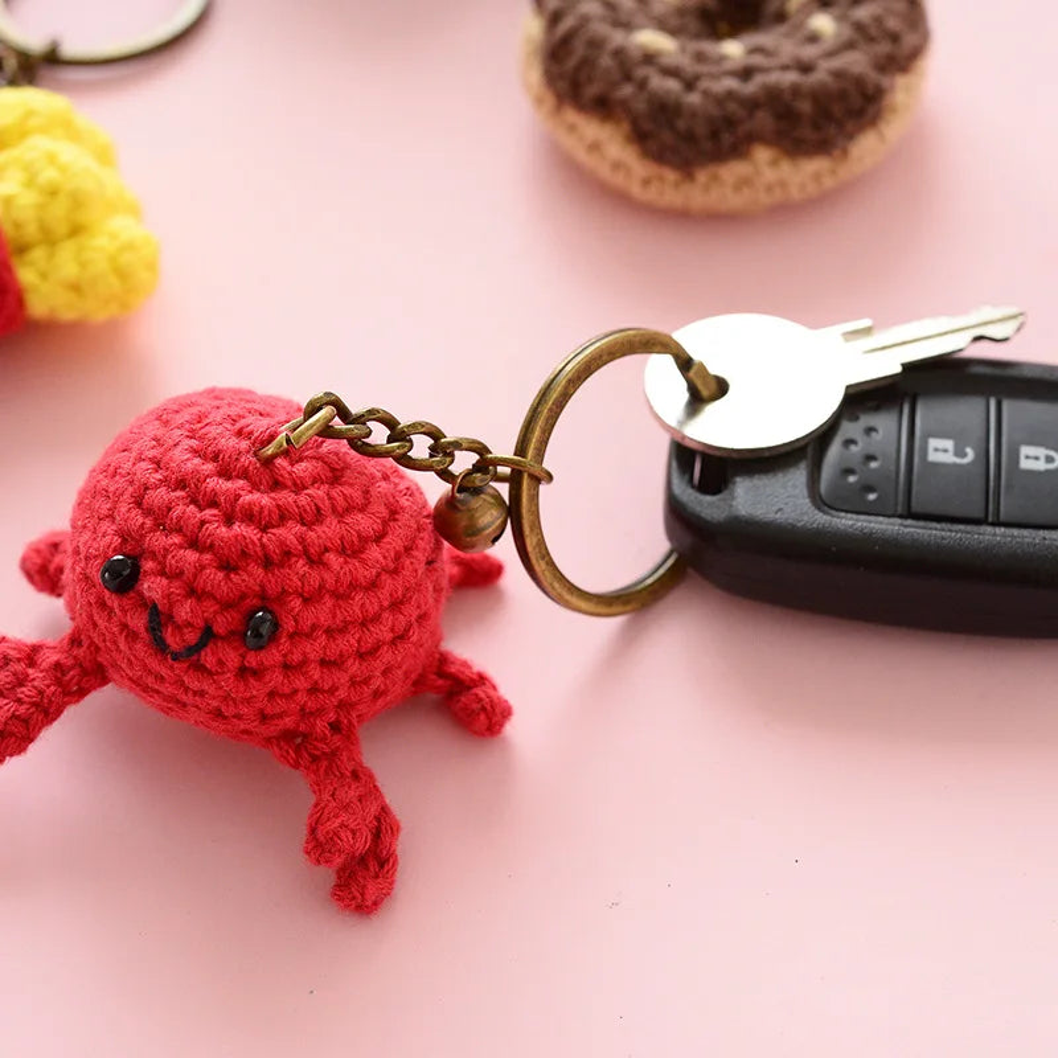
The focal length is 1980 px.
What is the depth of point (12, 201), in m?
0.249
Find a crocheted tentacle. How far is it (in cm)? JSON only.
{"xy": [348, 821], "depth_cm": 21.3}
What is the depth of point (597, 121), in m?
0.274
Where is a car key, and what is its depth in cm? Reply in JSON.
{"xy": [796, 373], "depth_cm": 24.2}
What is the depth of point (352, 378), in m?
0.264
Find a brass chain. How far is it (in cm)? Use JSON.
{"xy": [400, 443], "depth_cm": 21.1}
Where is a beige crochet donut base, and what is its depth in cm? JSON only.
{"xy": [721, 176], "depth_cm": 27.1}
